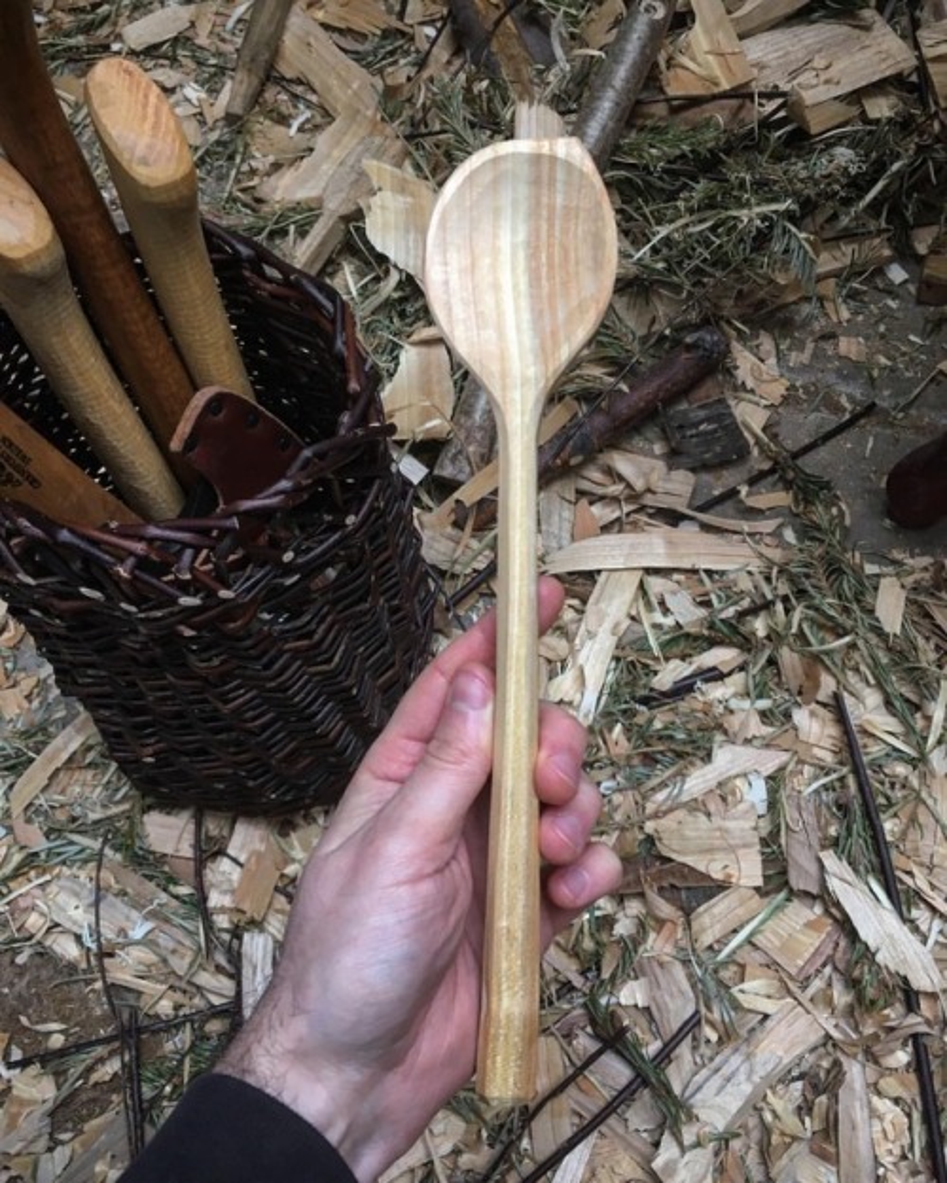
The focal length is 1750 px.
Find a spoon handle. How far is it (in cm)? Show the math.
Position in the image: (512, 790)
Edges: (506, 1096), (518, 426)
Apparent span = √((518 - 506)² + (1096 - 426)²) = 670 px
Actual span ≈ 20.0 cm
Depth = focal length · actual span / apparent span = 1750 · 20.0 / 670 = 52.2 cm
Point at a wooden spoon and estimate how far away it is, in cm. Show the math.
Position in the image: (516, 351)
Edges: (508, 1100), (523, 146)
Apparent span = √((523 - 508)² + (1100 - 146)²) = 954 px
Actual span ≈ 31.5 cm
Depth = focal length · actual span / apparent span = 1750 · 31.5 / 954 = 57.8 cm
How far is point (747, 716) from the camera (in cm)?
75.5
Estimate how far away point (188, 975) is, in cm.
70.7
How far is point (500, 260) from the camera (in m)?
0.582
